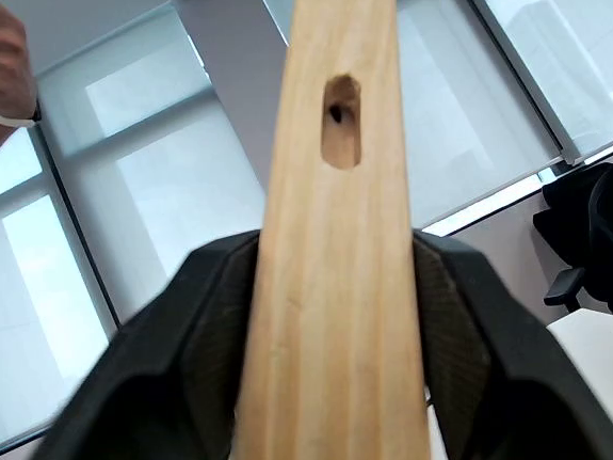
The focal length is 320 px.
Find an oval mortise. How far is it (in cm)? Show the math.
Position in the image: (342, 149)
Endpoints: (322, 122), (359, 122)
Size in the image = 359 − 322 = 37 px
Actual size ≈ 1.0 cm
Distance from the camera = focal length × actual size ÷ size in the image = 320 × 1.0 ÷ 37 = 8.6 cm
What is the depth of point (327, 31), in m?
0.09
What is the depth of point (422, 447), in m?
0.07
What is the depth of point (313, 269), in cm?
7.3
